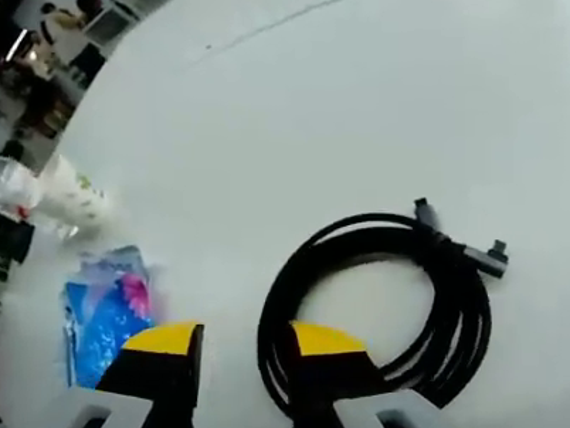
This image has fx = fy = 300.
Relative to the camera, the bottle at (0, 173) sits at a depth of 22.3 centimeters.
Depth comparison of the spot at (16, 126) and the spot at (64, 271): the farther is the spot at (16, 126).
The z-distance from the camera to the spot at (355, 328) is 14.2 centimeters.
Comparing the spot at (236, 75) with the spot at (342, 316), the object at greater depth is the spot at (236, 75).
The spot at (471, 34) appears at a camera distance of 17.9 centimeters.
